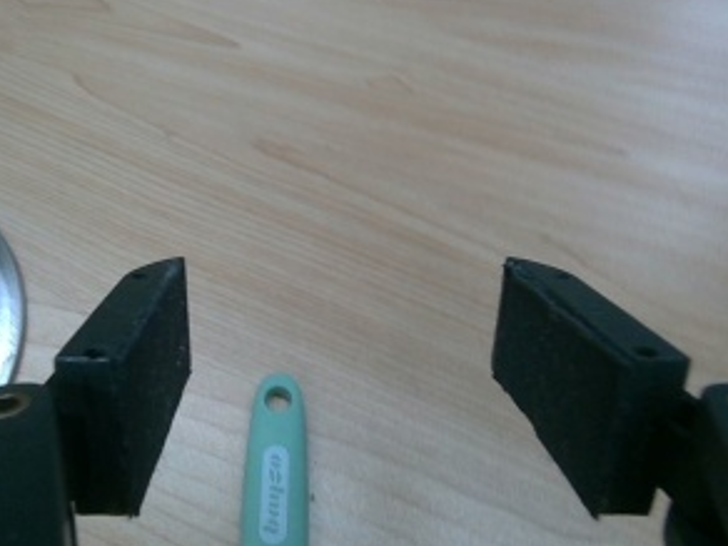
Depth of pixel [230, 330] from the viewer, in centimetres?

Roughly 17.3 centimetres from the viewpoint.

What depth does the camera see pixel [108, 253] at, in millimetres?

Depth: 182 millimetres.

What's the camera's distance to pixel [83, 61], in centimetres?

23.1 centimetres from the camera.

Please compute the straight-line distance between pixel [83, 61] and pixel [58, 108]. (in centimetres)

My estimate is 3.2 centimetres.

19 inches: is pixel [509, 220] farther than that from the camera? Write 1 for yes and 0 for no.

0

